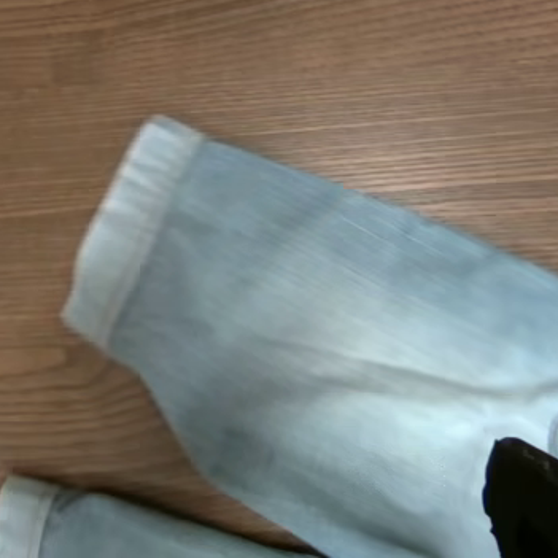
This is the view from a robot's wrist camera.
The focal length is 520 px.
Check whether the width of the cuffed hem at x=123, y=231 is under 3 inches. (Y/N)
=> Y
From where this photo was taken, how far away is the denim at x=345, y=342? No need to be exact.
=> 13 inches
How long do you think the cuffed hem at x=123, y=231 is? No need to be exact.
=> 6 inches
